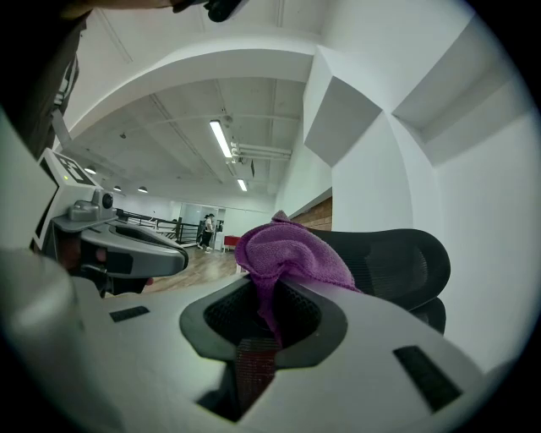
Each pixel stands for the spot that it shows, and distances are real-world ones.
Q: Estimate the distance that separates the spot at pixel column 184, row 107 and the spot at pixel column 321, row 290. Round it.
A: It's about 129 inches.
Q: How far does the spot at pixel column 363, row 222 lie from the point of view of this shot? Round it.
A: The camera is 14 inches from the spot at pixel column 363, row 222.
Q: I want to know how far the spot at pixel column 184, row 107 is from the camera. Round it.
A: Close to 74 inches.
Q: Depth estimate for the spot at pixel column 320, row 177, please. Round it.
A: Somewhere near 36 inches.
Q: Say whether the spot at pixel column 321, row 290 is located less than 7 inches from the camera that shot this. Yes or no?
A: yes
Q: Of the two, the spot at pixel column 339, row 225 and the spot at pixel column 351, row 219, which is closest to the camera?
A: The spot at pixel column 351, row 219, it seems.
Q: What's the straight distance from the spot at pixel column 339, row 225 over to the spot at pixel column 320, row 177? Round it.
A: I'd say 20 inches.
